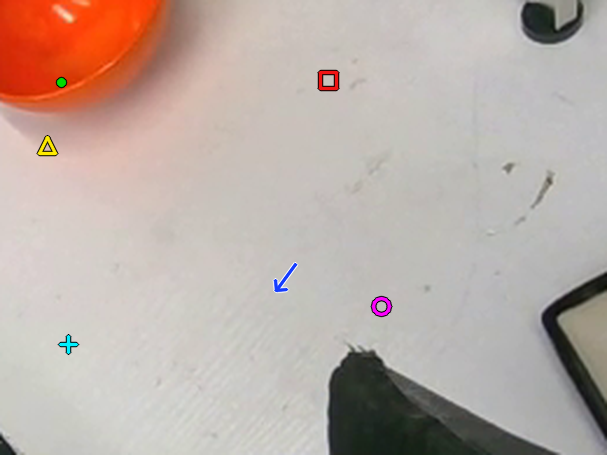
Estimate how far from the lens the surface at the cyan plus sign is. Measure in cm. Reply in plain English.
Its depth is about 45.4 centimetres.
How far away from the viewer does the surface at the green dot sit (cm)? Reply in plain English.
I'd say 48.5 centimetres.
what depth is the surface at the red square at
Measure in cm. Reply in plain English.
Close to 47.7 centimetres.
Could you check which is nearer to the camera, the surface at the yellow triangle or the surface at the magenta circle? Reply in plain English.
The closer one is the surface at the magenta circle.
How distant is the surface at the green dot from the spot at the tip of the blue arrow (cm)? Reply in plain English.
That's roughly 15.0 centimetres.
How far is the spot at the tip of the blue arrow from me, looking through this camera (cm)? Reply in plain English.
The camera is 44.1 centimetres from the spot at the tip of the blue arrow.
